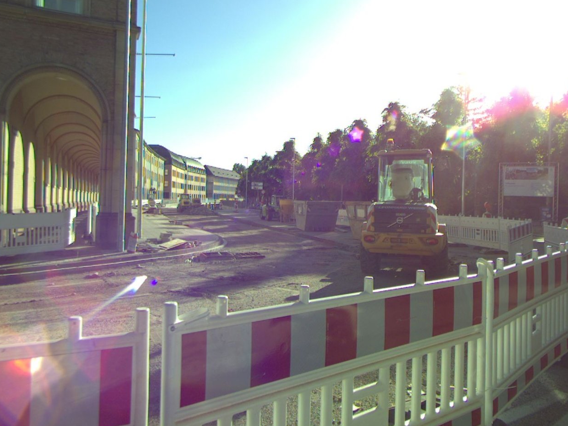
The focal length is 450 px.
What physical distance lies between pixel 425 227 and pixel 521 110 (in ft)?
81.2

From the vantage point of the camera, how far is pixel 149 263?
1099 centimetres

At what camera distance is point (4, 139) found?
1171 centimetres

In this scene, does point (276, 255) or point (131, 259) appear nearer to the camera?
point (131, 259)

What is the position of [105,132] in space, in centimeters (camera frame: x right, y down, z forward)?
(-494, -214, 1218)

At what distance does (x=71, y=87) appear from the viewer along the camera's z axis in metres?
14.6

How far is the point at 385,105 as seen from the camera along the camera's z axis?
43.6 metres

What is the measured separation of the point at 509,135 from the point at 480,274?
2327 cm

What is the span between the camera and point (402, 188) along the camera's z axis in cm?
979

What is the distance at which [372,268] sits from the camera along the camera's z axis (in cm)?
1049

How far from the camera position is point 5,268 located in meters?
8.93

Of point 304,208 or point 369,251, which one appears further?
point 304,208

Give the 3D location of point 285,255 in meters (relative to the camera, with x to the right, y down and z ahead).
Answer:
(0.03, 1.17, 13.07)

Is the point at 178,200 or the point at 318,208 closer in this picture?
the point at 318,208

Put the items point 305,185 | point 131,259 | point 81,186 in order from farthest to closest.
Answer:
point 305,185
point 81,186
point 131,259

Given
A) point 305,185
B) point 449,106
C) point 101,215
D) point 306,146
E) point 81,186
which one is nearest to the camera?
point 101,215

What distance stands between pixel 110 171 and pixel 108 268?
3.63 m

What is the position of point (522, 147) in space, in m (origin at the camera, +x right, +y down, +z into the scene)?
(15.70, -4.19, 30.06)

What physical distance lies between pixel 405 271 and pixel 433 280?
1356 mm

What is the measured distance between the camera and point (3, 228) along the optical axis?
9817 mm

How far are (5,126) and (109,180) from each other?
10.1ft

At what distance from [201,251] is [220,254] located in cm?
62

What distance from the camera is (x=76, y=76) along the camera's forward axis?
11.9 meters
